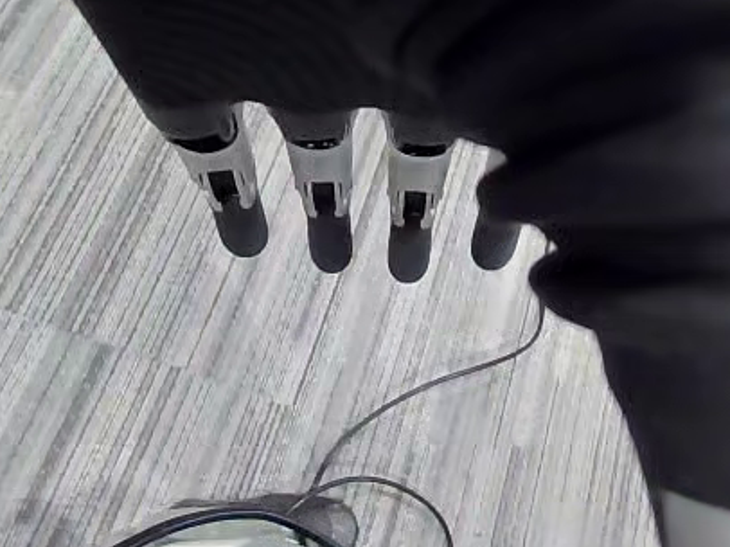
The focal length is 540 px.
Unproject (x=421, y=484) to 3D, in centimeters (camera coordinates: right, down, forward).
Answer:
(6.3, 24.0, 58.9)

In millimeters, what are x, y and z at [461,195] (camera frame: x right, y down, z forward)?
(123, -98, 701)

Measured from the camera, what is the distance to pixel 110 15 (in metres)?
0.07

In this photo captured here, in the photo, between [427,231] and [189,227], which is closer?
[427,231]

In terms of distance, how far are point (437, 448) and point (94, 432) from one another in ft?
1.18

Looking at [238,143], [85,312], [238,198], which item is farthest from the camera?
[85,312]

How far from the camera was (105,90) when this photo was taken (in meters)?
0.62

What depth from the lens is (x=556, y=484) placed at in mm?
632

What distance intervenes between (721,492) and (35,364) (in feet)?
1.95

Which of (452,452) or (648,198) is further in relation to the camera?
(452,452)

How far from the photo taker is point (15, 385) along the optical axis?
1.708ft

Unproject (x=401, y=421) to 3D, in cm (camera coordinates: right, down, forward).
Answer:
(4.1, 17.1, 60.4)

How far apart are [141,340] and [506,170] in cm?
55.9

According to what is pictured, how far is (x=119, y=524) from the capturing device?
50.7 cm

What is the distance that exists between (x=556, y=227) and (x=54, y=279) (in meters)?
0.59

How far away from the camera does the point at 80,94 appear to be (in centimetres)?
61.5

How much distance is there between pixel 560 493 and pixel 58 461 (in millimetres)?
548

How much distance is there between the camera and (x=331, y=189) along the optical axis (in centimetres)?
14.9

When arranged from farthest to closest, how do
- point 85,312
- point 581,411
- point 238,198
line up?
point 581,411
point 85,312
point 238,198

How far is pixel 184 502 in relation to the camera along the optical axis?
1.723 ft

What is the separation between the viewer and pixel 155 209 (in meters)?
0.60

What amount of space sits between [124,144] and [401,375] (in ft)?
1.30

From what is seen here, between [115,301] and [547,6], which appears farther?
[115,301]
